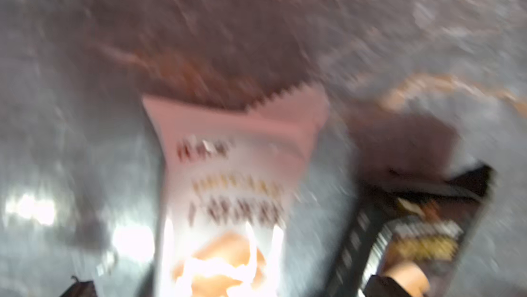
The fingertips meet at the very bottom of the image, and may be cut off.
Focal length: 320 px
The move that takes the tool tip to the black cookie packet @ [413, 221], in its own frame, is six centimetres to the right, one centimetre up and two centimetres forward.
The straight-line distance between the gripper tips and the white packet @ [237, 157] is four centimetres.
